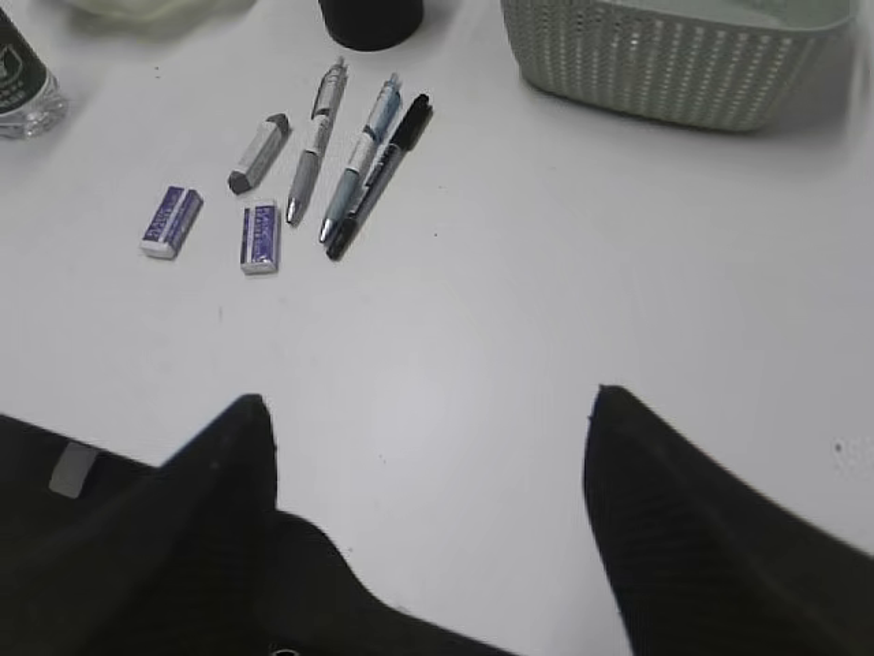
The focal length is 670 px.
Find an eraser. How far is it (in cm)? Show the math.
Pixel: (180, 205)
Endpoints: (154, 256), (188, 191)
Span in pixels = √((188 - 154)² + (256 - 191)²) = 73 px
Real span ≈ 4.8 cm
Depth = focal length × real span / span in pixels = 670 × 4.8 / 73 = 44.1 cm
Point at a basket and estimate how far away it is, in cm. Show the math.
Pixel: (714, 64)
Endpoints: (520, 65), (814, 65)
Span in pixels = 814 - 520 = 294 px
Real span ≈ 17.1 cm
Depth = focal length × real span / span in pixels = 670 × 17.1 / 294 = 39.0 cm
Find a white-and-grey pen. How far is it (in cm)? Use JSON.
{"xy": [332, 88], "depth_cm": 47.7}
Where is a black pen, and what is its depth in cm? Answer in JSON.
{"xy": [407, 133], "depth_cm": 45.0}
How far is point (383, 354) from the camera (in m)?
0.379
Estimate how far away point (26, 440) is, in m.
0.382
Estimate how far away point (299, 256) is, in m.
0.418
